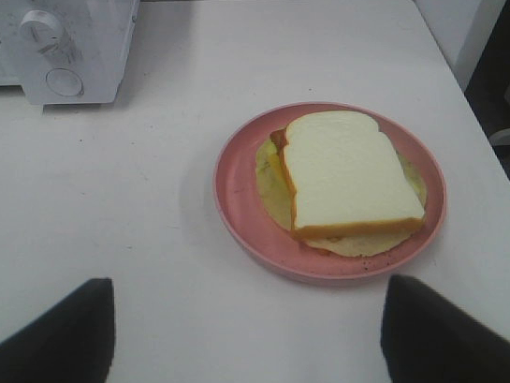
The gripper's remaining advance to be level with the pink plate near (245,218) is 290 millimeters.
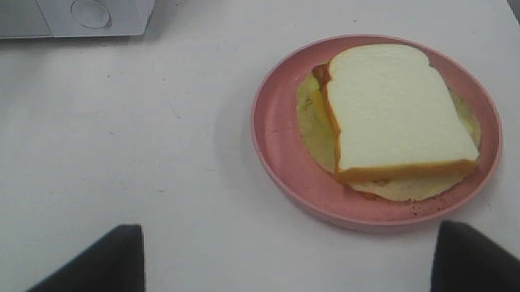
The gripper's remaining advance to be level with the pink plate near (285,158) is 291 millimeters.
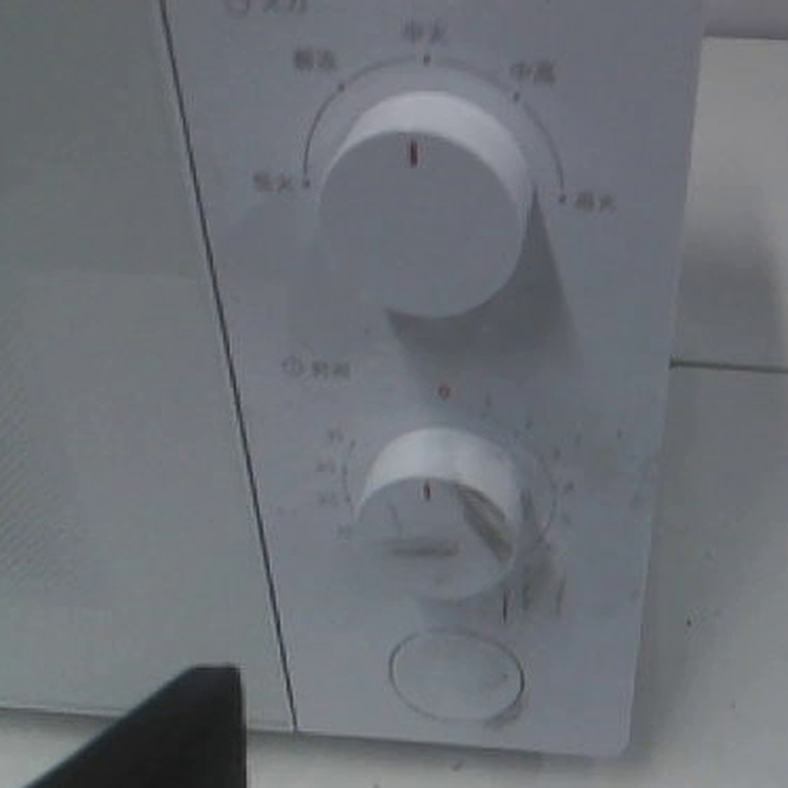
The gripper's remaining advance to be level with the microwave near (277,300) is 113 millimeters.
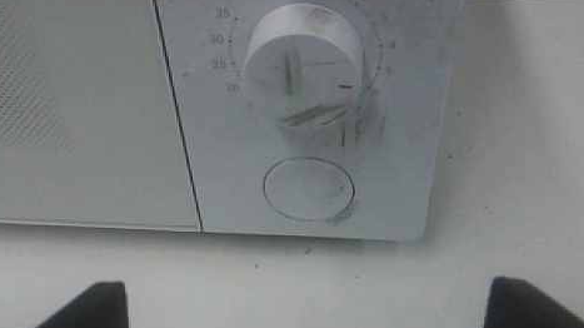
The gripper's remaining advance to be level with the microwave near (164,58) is 105 millimeters.
